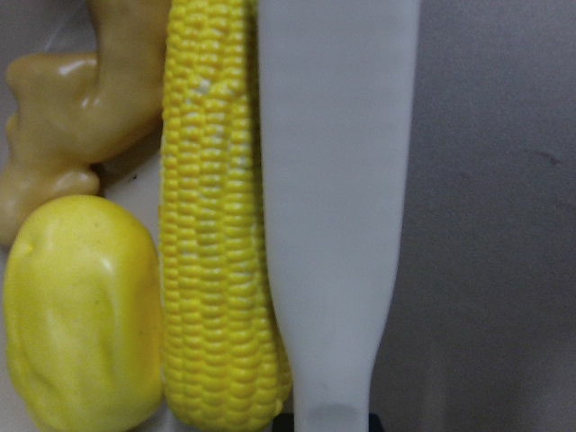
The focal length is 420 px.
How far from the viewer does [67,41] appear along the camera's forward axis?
6.77 inches

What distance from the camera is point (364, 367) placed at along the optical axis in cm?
11.3

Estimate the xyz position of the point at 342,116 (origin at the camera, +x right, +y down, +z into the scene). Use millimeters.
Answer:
(13, -23, 100)

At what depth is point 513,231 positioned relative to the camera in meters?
0.158

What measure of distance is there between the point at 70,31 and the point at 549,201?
0.661 feet

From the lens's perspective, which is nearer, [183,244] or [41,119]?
[183,244]

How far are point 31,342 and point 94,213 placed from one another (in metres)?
0.045

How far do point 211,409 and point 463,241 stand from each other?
0.109 metres

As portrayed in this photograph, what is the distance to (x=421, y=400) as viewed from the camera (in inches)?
6.56

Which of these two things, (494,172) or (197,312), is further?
(494,172)

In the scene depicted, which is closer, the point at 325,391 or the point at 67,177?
the point at 325,391

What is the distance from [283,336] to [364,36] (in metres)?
0.080

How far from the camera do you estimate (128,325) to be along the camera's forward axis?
0.133 m

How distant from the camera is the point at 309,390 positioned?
11.4 cm

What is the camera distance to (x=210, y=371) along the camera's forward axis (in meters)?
0.126

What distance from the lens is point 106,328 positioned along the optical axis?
13.1cm

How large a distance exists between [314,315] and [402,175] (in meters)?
0.043

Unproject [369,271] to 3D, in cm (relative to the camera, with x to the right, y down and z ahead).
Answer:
(2.1, 1.5, 10.8)

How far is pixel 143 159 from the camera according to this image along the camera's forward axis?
0.552 feet

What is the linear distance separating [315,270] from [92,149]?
0.314ft

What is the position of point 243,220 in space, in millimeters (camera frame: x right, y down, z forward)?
(-13, 2, 120)
